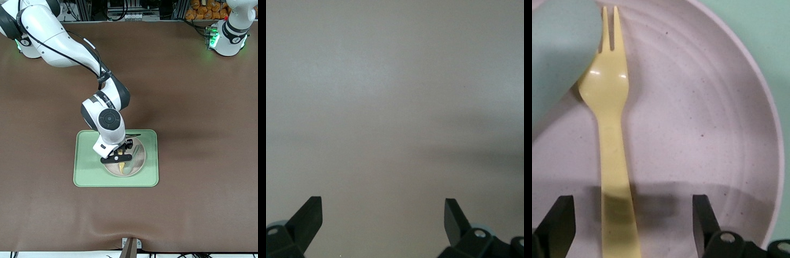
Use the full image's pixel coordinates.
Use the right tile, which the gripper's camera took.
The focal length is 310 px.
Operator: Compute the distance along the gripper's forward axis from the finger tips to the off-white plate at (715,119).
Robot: 0.009 metres.
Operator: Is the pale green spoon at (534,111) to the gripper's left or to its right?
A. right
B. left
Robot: B. left
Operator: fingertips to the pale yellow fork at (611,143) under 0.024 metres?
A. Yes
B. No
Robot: B. No
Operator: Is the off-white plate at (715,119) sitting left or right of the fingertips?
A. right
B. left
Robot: A. right
